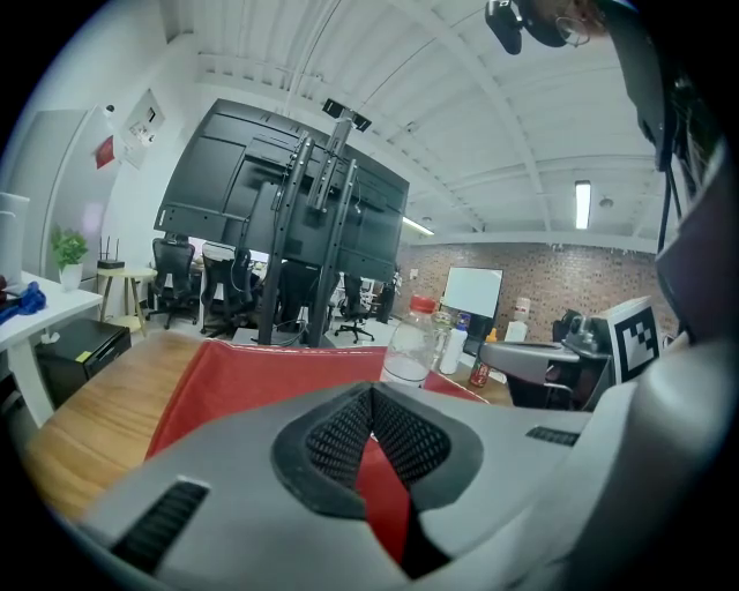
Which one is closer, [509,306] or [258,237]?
[258,237]

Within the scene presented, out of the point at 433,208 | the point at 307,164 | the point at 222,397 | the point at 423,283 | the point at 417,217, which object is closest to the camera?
the point at 222,397

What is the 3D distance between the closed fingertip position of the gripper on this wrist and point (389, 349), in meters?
0.132

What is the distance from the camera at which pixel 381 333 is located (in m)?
3.700

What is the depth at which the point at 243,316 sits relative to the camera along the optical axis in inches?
87.20

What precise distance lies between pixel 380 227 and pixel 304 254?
1.569 feet

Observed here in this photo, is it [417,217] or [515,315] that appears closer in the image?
[515,315]

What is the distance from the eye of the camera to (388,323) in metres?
4.650

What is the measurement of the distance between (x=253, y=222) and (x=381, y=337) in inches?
120.90

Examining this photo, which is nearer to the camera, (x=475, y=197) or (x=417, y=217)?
(x=475, y=197)

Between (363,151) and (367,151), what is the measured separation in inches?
3.88

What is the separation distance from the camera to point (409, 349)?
0.219m

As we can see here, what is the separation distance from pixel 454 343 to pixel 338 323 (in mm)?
3081

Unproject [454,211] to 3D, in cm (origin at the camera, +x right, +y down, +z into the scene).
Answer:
(204.9, -194.1, 370.3)

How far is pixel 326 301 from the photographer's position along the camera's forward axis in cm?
74.7

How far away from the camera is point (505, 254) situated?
339.1 centimetres

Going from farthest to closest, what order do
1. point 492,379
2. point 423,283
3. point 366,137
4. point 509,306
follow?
point 423,283 > point 509,306 > point 366,137 > point 492,379

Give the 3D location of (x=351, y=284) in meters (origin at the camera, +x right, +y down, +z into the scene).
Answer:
(-0.278, -0.142, 2.885)

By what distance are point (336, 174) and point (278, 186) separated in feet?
0.874

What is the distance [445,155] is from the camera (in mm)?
2095

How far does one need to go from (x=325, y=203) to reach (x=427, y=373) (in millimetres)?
750

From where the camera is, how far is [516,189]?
221.6 centimetres

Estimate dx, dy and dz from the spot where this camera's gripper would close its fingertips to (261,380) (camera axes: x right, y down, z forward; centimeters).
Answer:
(-23.0, 12.9, 19.9)

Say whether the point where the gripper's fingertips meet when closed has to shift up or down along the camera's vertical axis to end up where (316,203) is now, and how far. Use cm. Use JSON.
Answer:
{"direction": "up", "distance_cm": 44.0}

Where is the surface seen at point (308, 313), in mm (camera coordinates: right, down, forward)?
(-558, 192, 1588)

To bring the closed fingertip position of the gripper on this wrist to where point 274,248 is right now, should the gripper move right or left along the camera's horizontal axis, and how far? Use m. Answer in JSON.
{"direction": "left", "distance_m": 0.359}

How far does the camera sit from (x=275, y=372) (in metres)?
0.351
